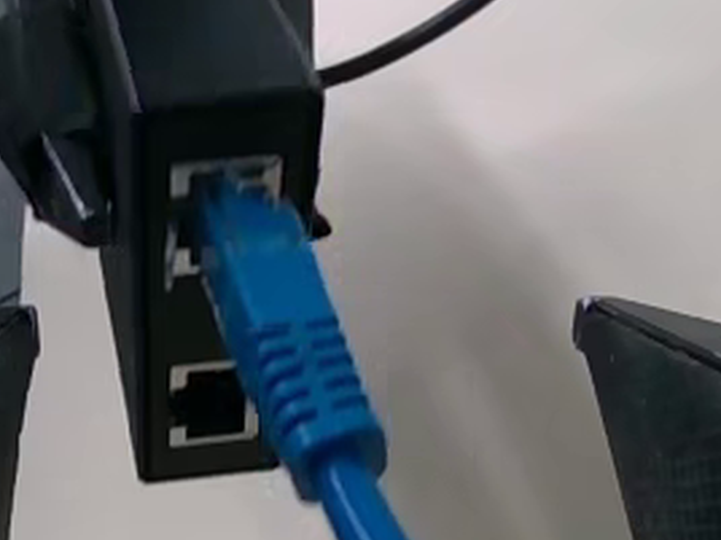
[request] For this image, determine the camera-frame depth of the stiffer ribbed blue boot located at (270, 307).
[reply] 0.102 m
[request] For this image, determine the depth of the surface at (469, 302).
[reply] 0.277 m
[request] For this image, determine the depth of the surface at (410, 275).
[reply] 0.290 m
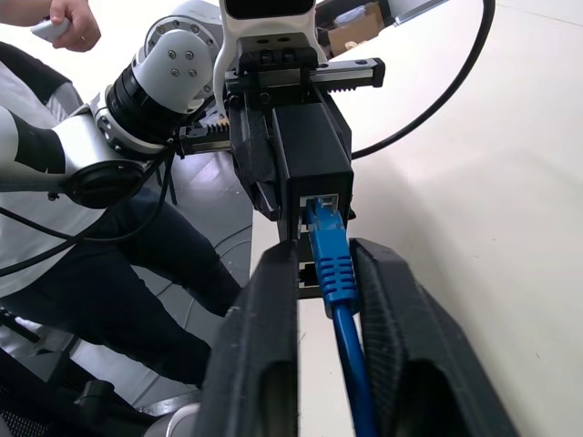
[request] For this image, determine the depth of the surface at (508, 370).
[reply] 0.175 m
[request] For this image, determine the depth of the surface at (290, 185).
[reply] 0.105 m
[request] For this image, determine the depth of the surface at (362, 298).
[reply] 0.081 m
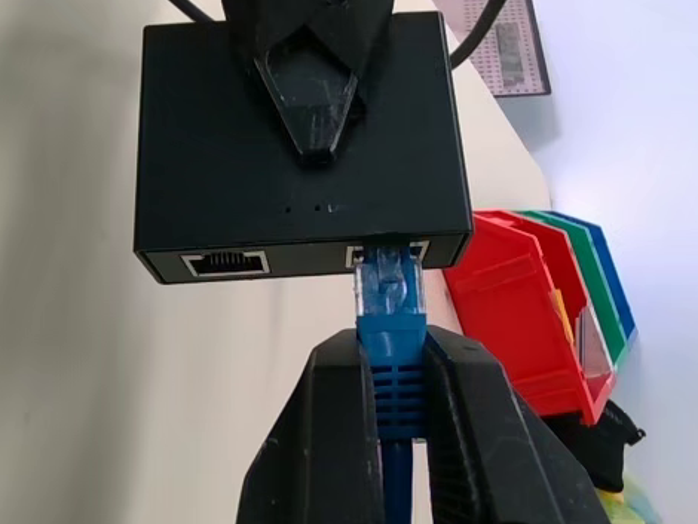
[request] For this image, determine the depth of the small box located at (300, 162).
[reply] 0.108 m
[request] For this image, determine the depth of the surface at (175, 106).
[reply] 0.112 m
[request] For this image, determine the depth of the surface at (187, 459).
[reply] 0.220 m
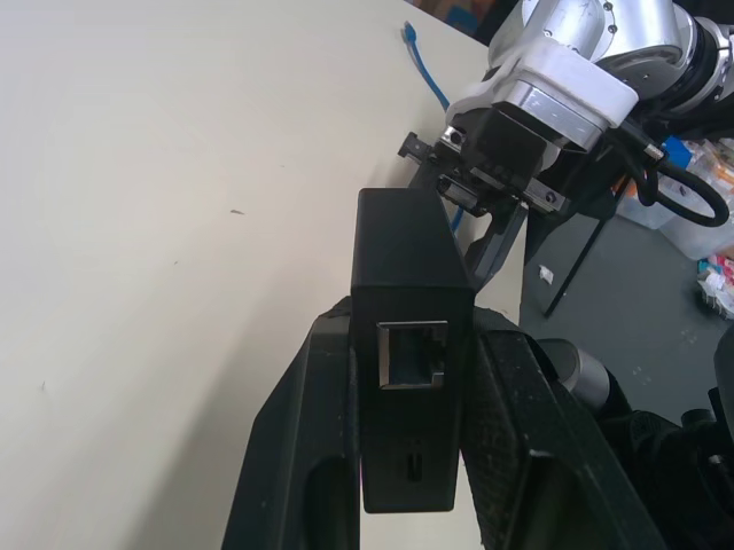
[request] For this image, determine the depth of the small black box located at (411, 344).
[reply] 0.076 m
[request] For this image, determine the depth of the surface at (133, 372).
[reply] 0.165 m
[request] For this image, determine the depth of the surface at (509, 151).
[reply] 0.211 m
